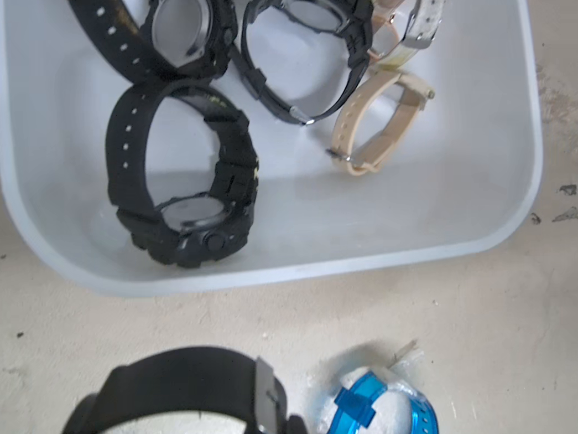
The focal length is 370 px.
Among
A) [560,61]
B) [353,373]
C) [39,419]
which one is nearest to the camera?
[39,419]

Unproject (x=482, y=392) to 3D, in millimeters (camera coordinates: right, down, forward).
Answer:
(127, 109, 249)

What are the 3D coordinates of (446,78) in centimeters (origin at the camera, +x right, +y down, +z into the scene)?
(10.3, -8.5, 24.9)

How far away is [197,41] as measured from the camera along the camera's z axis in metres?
0.18

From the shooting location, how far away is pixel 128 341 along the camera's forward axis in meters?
0.20

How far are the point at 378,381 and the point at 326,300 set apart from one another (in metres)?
0.05

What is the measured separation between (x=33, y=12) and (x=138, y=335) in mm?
149

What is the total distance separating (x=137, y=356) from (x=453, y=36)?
0.26 m

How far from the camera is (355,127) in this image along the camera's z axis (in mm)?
204

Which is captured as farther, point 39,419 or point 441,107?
point 441,107

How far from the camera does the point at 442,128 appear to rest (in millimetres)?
250

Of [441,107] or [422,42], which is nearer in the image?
[422,42]

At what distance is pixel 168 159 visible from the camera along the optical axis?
20.5cm

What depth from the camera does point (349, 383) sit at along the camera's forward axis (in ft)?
0.74

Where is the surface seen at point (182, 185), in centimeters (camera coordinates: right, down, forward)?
(-6.0, -1.6, 20.6)

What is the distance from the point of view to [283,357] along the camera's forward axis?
0.22 metres

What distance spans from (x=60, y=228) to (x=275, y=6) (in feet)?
0.53

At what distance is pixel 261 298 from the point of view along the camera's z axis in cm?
21.6

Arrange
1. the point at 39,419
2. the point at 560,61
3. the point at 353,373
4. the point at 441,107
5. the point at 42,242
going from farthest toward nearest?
1. the point at 560,61
2. the point at 441,107
3. the point at 353,373
4. the point at 39,419
5. the point at 42,242

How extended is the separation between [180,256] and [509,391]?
237mm

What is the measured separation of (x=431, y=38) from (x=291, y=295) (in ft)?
0.50

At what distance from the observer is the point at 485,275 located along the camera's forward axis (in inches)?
10.02
